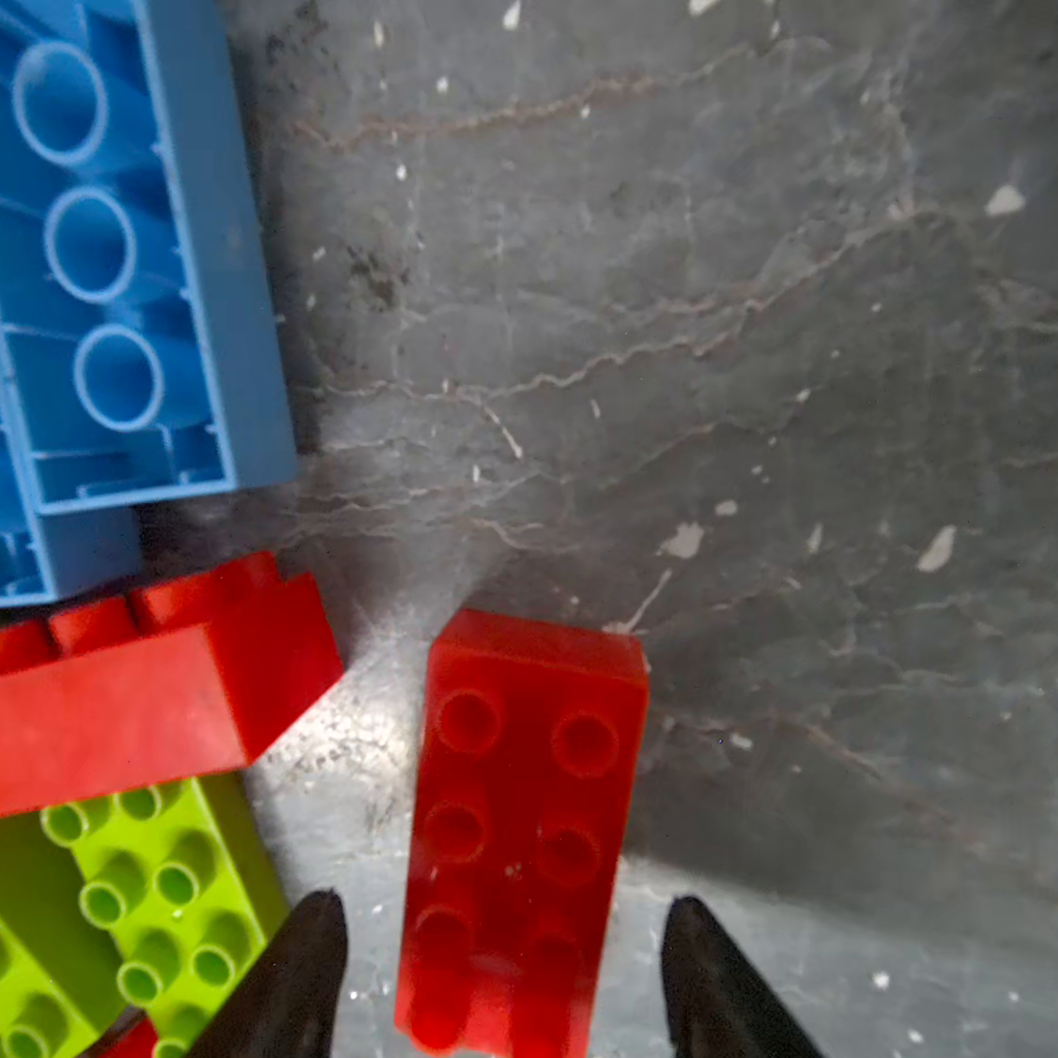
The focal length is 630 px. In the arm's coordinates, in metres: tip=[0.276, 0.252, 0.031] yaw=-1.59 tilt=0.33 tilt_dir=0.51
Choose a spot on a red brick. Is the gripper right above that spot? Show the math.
Red brick: at (526, 829)
Going straight down, the gripper lands at: (496, 923)
Offset right in the image: about 0.005 m
Offset up in the image: about 0.015 m
Image right, in the arm's axes = (cos(yaw), sin(yaw)) = (cos(-1.59), sin(-1.59)) = (-0.019, -1.000)
Image up, in the arm's axes = (-sin(yaw), cos(yaw)) = (1.000, -0.019)
Move = offset right * image right + offset up * image up = 0.005 * (-0.019, -1.000) + 0.015 * (1.000, -0.019) = (0.015, -0.005) m
Target = tip + move = (0.276, 0.252) + (0.015, -0.005) = (0.291, 0.247) m
Distance to move = sqrt(0.015^2 + (-0.005)^2) = 0.016 m
Lined up (within 0.02 m)? 0.016 < 0.02, so yes
